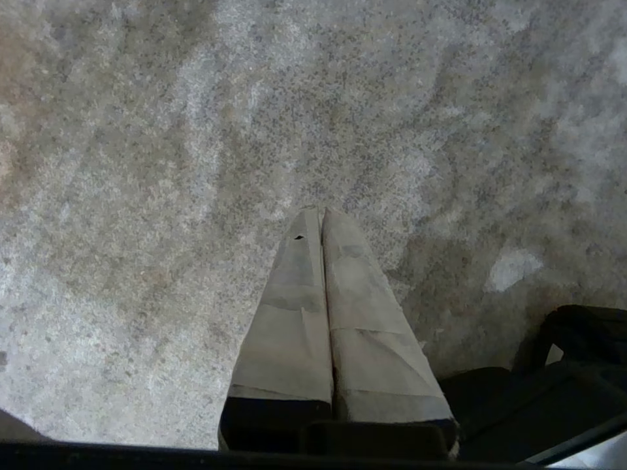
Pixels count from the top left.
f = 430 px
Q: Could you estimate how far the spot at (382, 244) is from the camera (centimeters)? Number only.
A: 50.6
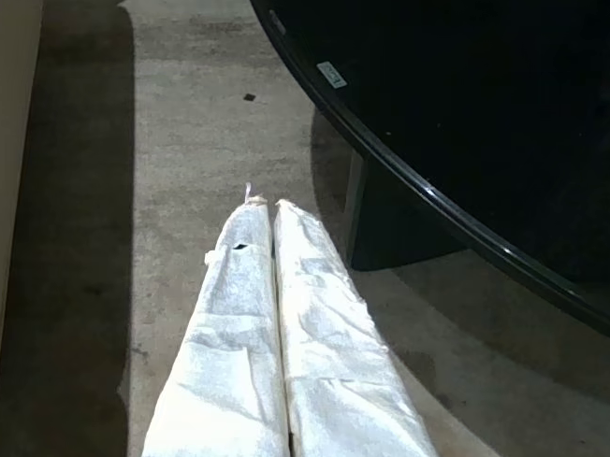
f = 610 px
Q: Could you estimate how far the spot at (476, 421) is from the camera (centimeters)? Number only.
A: 75.6
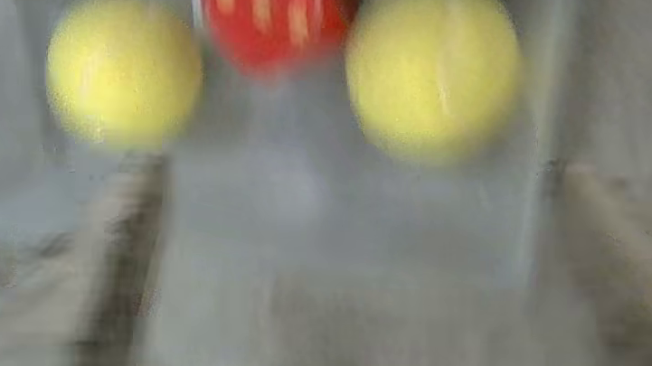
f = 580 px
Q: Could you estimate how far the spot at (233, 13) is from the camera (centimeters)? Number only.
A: 22.2
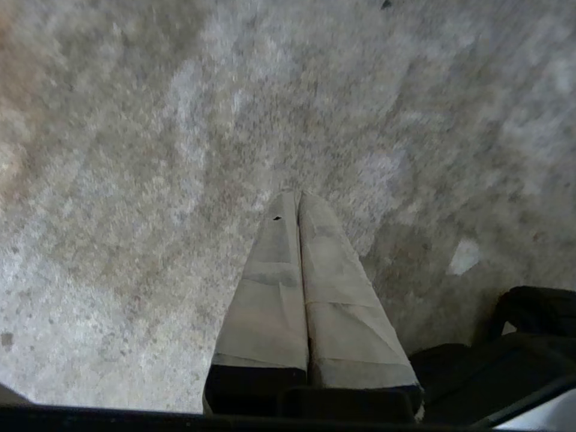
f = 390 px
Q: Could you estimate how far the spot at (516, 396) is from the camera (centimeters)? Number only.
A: 30.6
